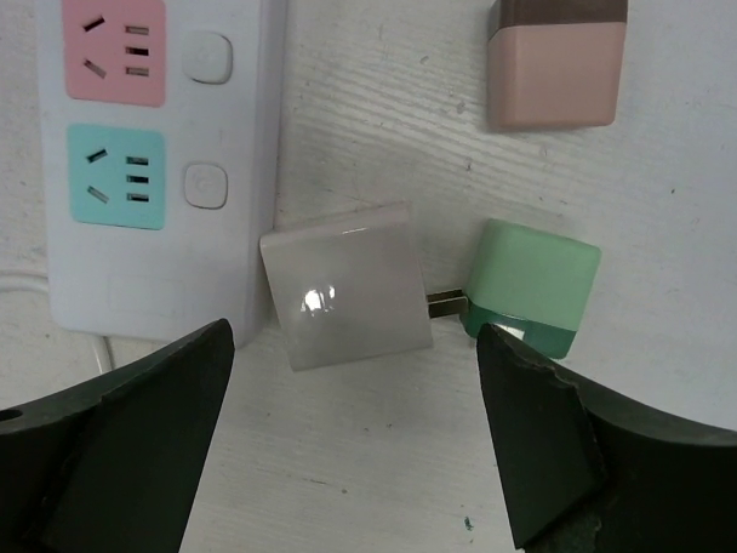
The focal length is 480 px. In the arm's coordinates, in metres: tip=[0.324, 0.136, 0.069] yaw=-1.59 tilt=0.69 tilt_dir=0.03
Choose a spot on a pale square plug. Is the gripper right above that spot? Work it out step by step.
Pale square plug: at (346, 301)
Where the gripper would land: (360, 311)
Offset right in the image ≈ -0.005 m
Offset up in the image ≈ 0.004 m
Image right, in the arm's axes = (cos(yaw), sin(yaw)) = (cos(-1.59), sin(-1.59)) = (-0.019, -1.000)
Image up, in the arm's axes = (-sin(yaw), cos(yaw)) = (1.000, -0.019)
Move = offset right * image right + offset up * image up = -0.005 * (-0.019, -1.000) + 0.004 * (1.000, -0.019) = (0.004, 0.005) m
New position = tip + move = (0.324, 0.136) + (0.004, 0.005) = (0.328, 0.141) m
Length of the move = sqrt(0.004^2 + 0.005^2) = 0.006 m
Lined up (within 0.02 m)? 0.006 < 0.02, so yes
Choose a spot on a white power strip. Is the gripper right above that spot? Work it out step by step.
White power strip: at (156, 142)
Where the gripper would land: (360, 311)
Offset right in the image ≈ -0.069 m
Offset up in the image ≈ 0.060 m
Image right, in the arm's axes = (cos(yaw), sin(yaw)) = (cos(-1.59), sin(-1.59)) = (-0.019, -1.000)
Image up, in the arm's axes = (-sin(yaw), cos(yaw)) = (1.000, -0.019)
Move = offset right * image right + offset up * image up = -0.069 * (-0.019, -1.000) + 0.060 * (1.000, -0.019) = (0.061, 0.068) m
New position = tip + move = (0.324, 0.136) + (0.061, 0.068) = (0.385, 0.204) m
Length of the move = sqrt(0.061^2 + 0.068^2) = 0.091 m
Lined up (within 0.02 m)? 0.091 >= 0.02, so no
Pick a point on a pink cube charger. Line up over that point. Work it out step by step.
Pink cube charger: at (558, 55)
Where the gripper would land: (360, 311)
Offset right in the image ≈ 0.065 m
Offset up in the image ≈ 0.088 m
Image right, in the arm's axes = (cos(yaw), sin(yaw)) = (cos(-1.59), sin(-1.59)) = (-0.019, -1.000)
Image up, in the arm's axes = (-sin(yaw), cos(yaw)) = (1.000, -0.019)
Move = offset right * image right + offset up * image up = 0.065 * (-0.019, -1.000) + 0.088 * (1.000, -0.019) = (0.087, -0.067) m
New position = tip + move = (0.324, 0.136) + (0.087, -0.067) = (0.411, 0.069) m
Length of the move = sqrt(0.087^2 + (-0.067)^2) = 0.110 m
Lined up to begin with (within 0.02 m)? 0.110 >= 0.02, so no
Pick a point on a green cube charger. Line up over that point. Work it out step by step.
Green cube charger: at (531, 288)
Where the gripper would land: (360, 311)
Offset right in the image ≈ 0.063 m
Offset up in the image ≈ 0.009 m
Image right, in the arm's axes = (cos(yaw), sin(yaw)) = (cos(-1.59), sin(-1.59)) = (-0.019, -1.000)
Image up, in the arm's axes = (-sin(yaw), cos(yaw)) = (1.000, -0.019)
Move = offset right * image right + offset up * image up = 0.063 * (-0.019, -1.000) + 0.009 * (1.000, -0.019) = (0.008, -0.063) m
New position = tip + move = (0.324, 0.136) + (0.008, -0.063) = (0.332, 0.073) m
Length of the move = sqrt(0.008^2 + (-0.063)^2) = 0.064 m
Lined up to begin with (within 0.02 m)? 0.064 >= 0.02, so no
